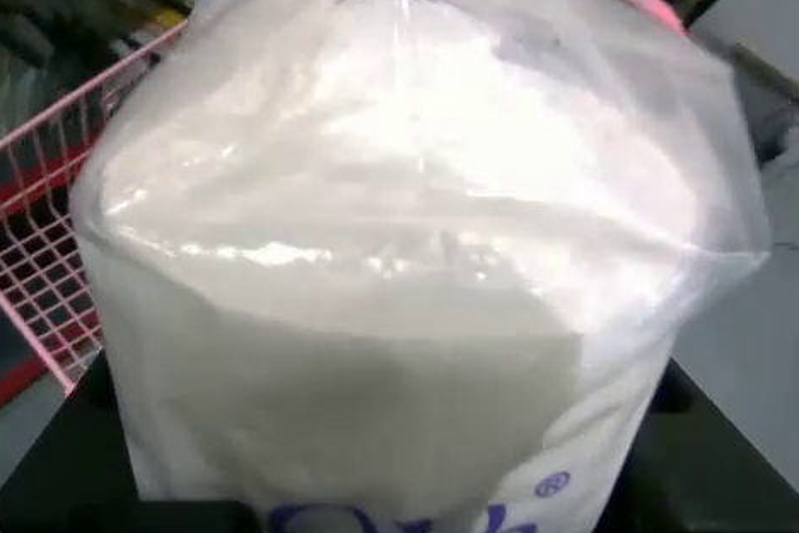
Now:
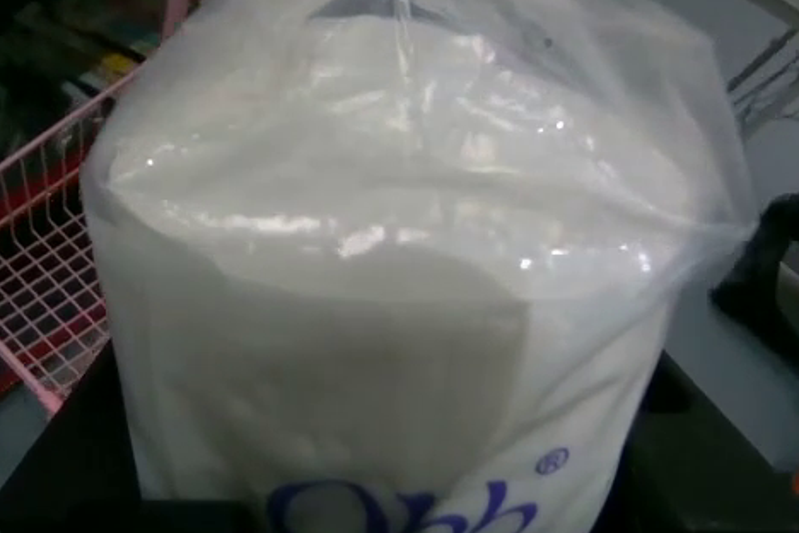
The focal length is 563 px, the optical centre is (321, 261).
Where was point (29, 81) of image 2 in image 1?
[77, 37]
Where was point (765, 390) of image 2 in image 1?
out of view
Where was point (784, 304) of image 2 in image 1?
out of view
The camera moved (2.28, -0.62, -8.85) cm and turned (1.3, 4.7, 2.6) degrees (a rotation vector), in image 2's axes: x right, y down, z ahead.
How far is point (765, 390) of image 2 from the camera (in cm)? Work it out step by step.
In image 1: out of view, so can't triangulate
Depth ≈ 151.3 cm
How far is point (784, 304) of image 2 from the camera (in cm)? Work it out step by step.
In image 1: out of view, so can't triangulate
Depth ≈ 151.5 cm
